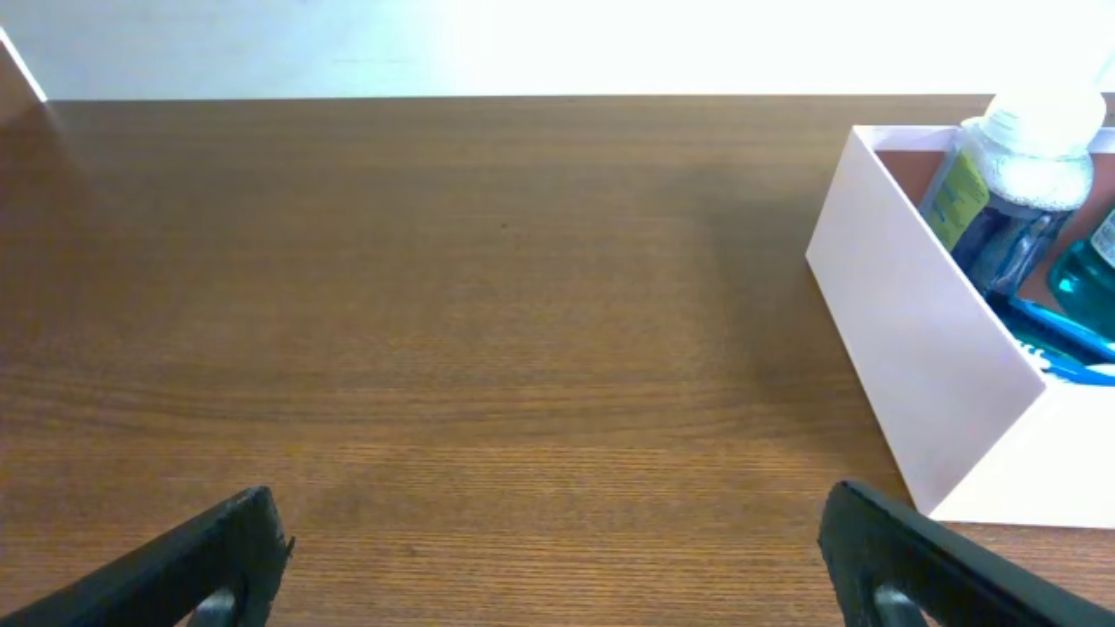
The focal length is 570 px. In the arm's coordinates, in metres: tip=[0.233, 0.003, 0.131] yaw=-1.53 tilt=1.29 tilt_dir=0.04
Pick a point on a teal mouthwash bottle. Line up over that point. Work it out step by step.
Teal mouthwash bottle: at (1082, 276)
Where the gripper would land: below the picture
Gap right in the picture ≈ 0.307 m
Gap up in the picture ≈ 0.213 m
Picture right, in the arm's axes = (cos(yaw), sin(yaw)) = (cos(-1.53), sin(-1.53)) = (0.041, -0.999)
Picture up, in the arm's axes = (-sin(yaw), cos(yaw)) = (0.999, 0.041)
Move = gap right × picture right + gap up × picture up = 0.307 × (0.041, -0.999) + 0.213 × (0.999, 0.041) = (0.225, -0.298) m
Target = tip + move = (0.233, 0.003) + (0.225, -0.298) = (0.458, -0.295) m
Length of the move = √(0.225² + (-0.298)²) = 0.373 m
Lined up before moving (within 0.02 m)? 0.373 ≥ 0.02, so no
